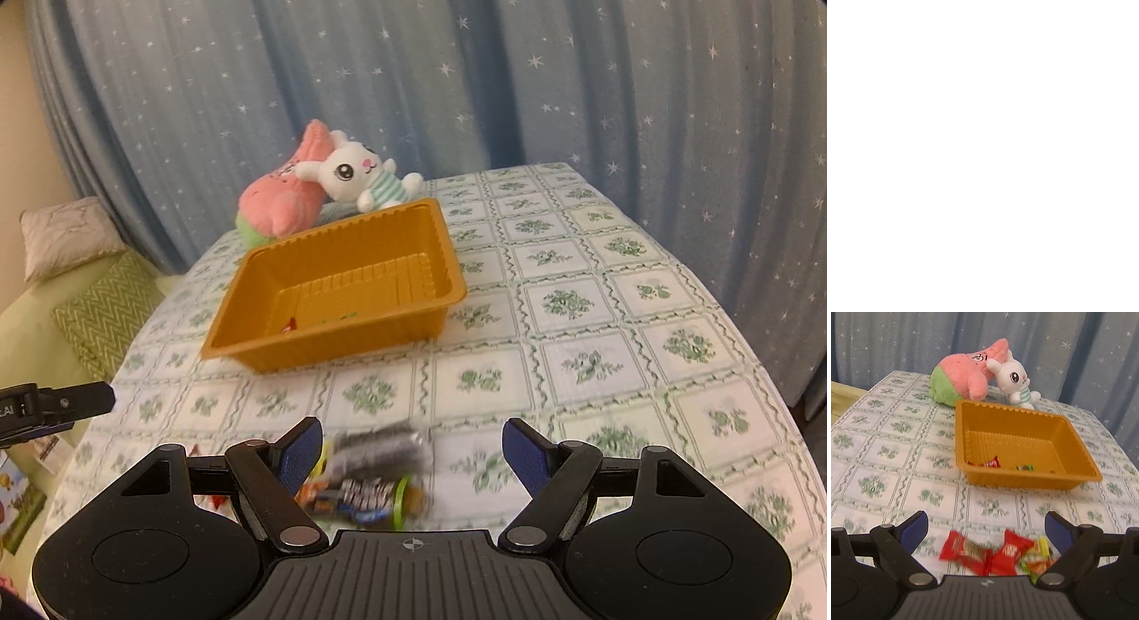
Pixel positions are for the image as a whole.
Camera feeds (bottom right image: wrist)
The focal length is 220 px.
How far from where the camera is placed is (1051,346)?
0.71 m

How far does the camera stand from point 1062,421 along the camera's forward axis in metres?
0.52

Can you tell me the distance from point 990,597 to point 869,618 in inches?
1.30

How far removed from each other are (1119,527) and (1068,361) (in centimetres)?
59.8

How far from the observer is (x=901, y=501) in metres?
0.33

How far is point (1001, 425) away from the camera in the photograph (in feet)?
1.67

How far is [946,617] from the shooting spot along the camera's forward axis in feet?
0.15

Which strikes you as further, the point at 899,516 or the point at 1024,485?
the point at 1024,485

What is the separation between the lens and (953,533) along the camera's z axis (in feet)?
0.90

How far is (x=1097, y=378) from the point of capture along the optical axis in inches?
30.90

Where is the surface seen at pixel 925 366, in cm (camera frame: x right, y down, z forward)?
(-26.8, -44.3, 91.2)

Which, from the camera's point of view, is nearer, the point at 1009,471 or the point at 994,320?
the point at 1009,471

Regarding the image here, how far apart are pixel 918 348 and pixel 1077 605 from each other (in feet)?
3.39

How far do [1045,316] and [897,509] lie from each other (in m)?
0.81

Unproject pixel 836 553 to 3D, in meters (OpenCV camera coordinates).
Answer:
(-0.065, 0.038, 0.077)

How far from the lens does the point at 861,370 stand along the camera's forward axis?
101.7 cm

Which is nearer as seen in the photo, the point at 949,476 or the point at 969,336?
the point at 949,476
